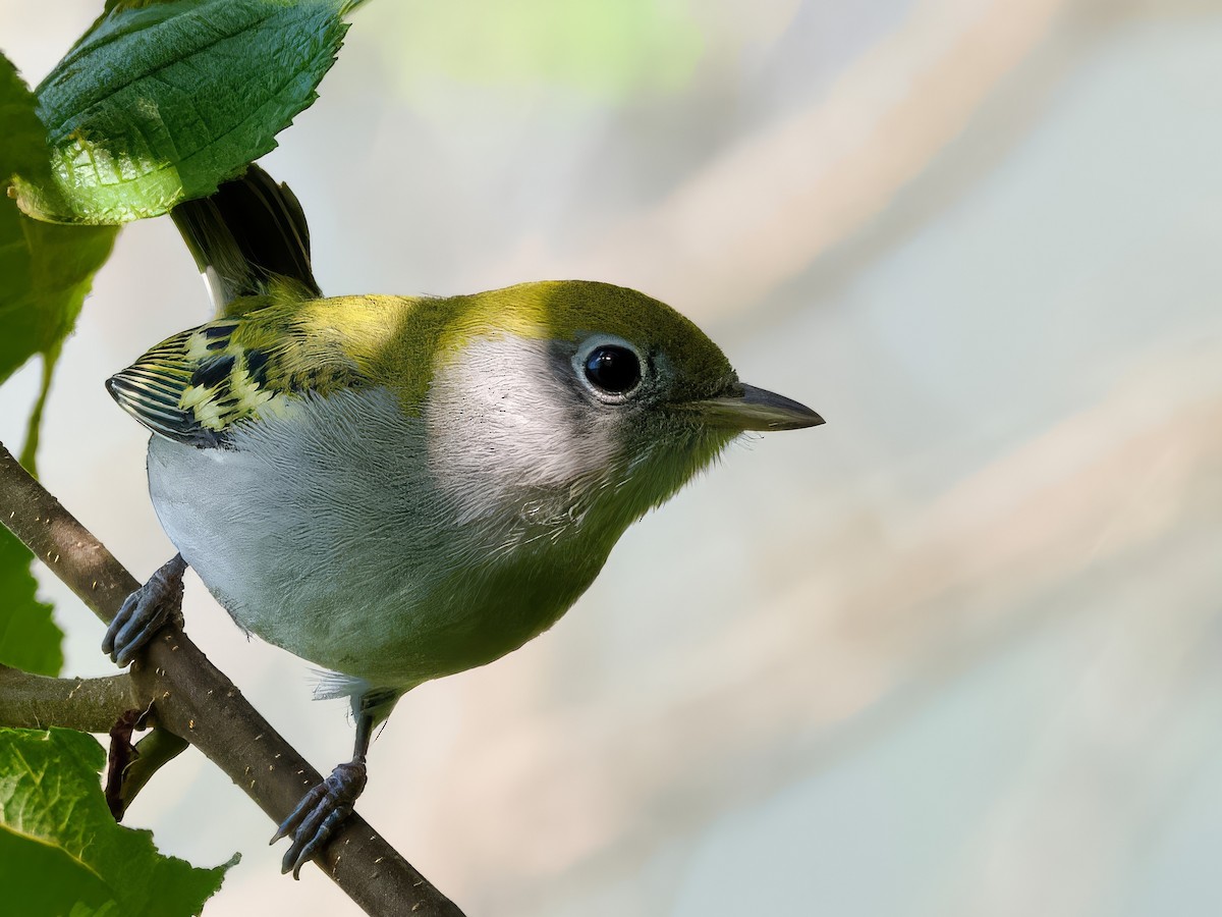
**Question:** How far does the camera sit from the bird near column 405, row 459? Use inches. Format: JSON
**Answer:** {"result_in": 5.2}

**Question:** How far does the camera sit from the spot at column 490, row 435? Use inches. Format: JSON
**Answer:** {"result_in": 5.1}

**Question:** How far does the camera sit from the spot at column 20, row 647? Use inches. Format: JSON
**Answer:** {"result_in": 5.5}

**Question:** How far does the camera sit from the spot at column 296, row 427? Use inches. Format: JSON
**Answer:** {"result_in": 5.4}

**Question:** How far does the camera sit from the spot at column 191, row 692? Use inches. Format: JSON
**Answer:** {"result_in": 5.1}

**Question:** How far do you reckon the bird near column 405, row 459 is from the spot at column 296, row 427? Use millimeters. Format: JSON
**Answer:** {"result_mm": 12}

